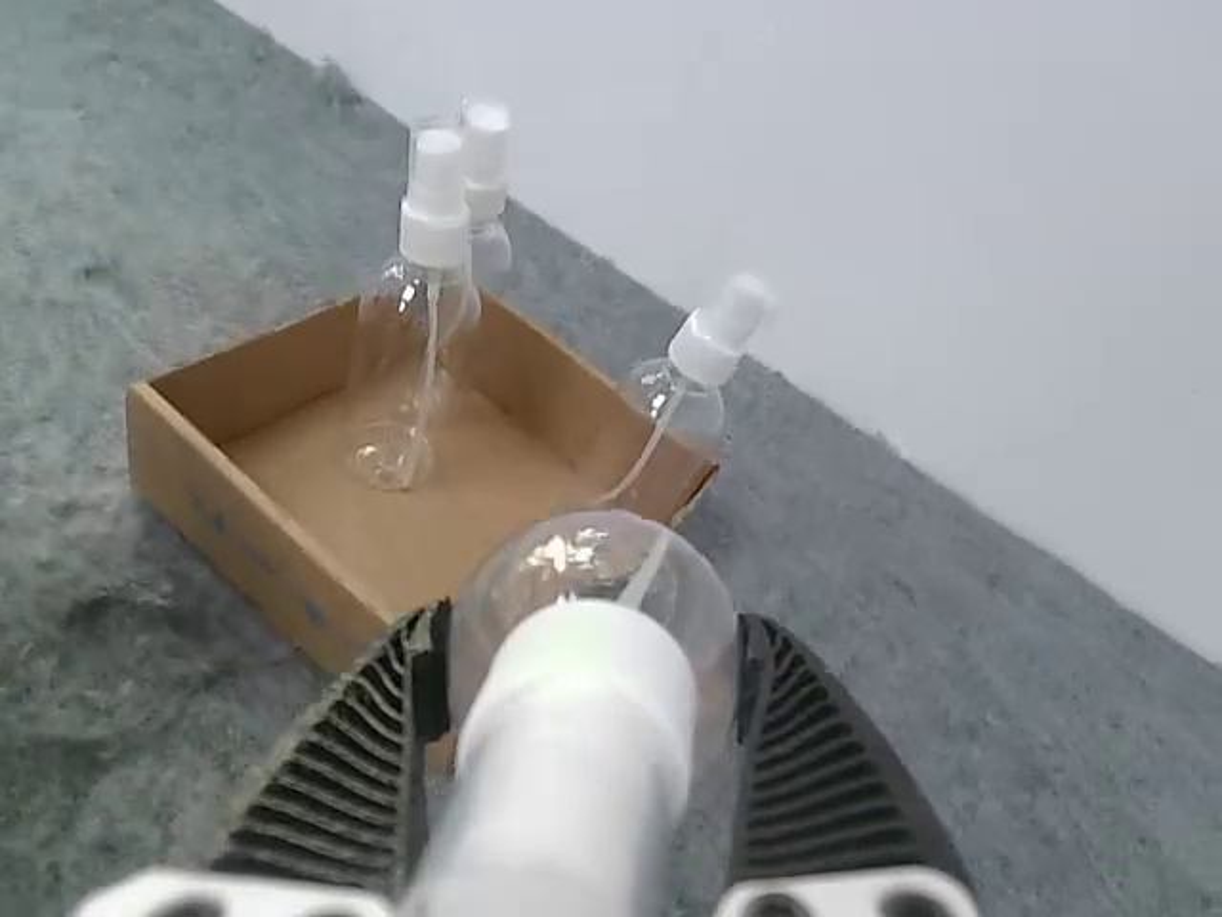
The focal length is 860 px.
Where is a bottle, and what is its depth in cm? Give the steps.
Location: (413, 306)
Opposite edges: (363, 297), (463, 320)
Apparent span = √((463 - 363)² + (320 - 297)²) = 103 px
Real span ≈ 4.1 cm
Depth = focal length · real span / apparent span = 860 · 4.1 / 103 = 34.2 cm
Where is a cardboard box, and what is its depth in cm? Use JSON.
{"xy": [235, 434], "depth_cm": 38.9}
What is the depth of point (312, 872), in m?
0.080
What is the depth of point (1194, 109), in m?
0.385
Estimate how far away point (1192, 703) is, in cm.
50.4
